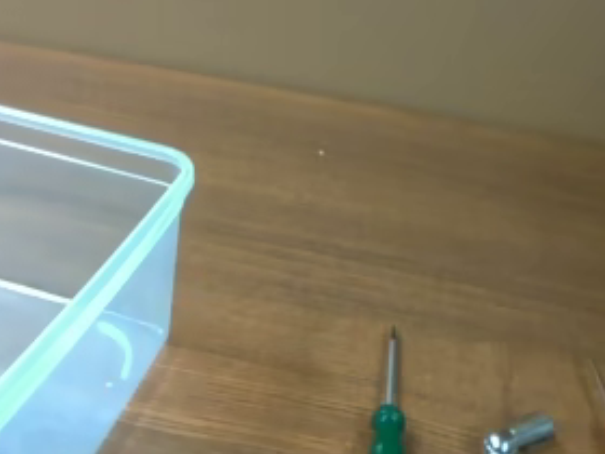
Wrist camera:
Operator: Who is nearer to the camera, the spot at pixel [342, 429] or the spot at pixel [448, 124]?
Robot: The spot at pixel [342, 429] is closer.
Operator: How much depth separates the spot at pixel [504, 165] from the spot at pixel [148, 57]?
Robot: That's about 84 millimetres.
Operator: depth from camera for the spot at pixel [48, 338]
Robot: I'd estimate 212 millimetres.
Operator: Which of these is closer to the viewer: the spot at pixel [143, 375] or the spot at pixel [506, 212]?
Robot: The spot at pixel [143, 375], I think.
